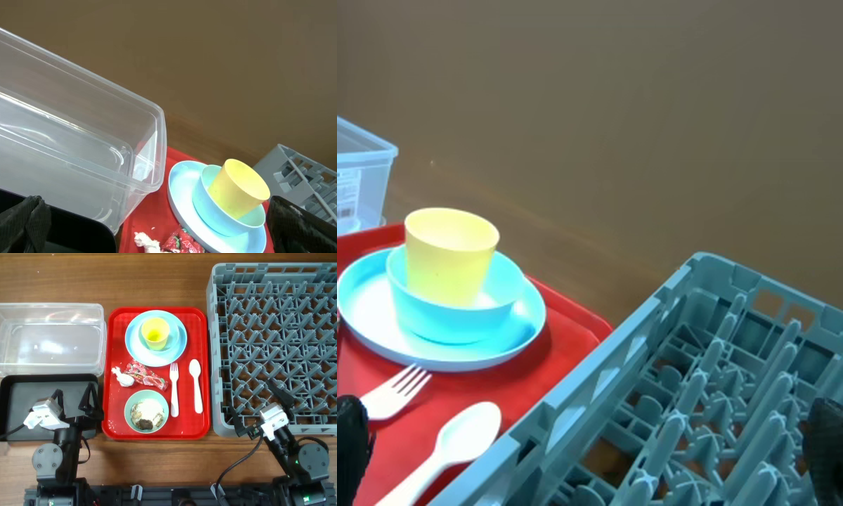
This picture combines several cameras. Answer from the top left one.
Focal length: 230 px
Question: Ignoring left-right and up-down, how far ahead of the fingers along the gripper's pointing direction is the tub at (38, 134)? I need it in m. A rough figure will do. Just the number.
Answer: 0.22

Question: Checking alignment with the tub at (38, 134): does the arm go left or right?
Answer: left

